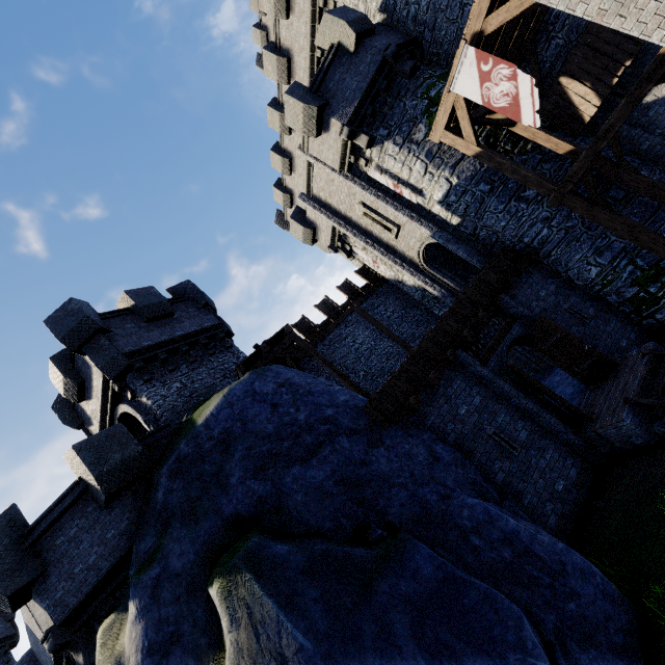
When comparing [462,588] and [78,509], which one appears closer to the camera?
[462,588]

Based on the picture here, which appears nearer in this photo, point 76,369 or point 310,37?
point 76,369

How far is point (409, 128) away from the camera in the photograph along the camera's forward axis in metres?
14.0

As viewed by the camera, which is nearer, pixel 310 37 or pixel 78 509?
pixel 78 509

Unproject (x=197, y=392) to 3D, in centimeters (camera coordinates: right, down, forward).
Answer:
(-542, 241, 1339)

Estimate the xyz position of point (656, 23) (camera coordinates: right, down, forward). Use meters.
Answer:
(5.98, -5.71, 6.14)

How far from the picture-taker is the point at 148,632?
21.4 feet

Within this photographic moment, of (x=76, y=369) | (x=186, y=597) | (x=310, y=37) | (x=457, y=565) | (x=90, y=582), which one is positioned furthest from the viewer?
(x=310, y=37)

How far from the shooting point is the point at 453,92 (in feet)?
32.7

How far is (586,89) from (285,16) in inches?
592

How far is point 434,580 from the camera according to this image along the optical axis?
5.70 m

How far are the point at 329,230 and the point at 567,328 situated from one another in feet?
43.0

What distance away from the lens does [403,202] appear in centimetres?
1554

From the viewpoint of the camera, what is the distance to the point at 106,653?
275 inches

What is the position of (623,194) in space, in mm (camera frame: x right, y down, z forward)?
(9930, -4691, 11328)

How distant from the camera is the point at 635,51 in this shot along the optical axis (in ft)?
32.8

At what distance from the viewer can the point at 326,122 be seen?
15.1 meters

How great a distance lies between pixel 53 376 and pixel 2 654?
66.8ft

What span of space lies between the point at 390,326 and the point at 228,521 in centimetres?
1381

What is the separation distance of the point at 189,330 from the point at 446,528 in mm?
12837

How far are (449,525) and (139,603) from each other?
21.8 ft

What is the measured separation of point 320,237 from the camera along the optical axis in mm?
20797

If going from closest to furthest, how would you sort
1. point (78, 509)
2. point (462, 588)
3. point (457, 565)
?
point (462, 588) < point (457, 565) < point (78, 509)
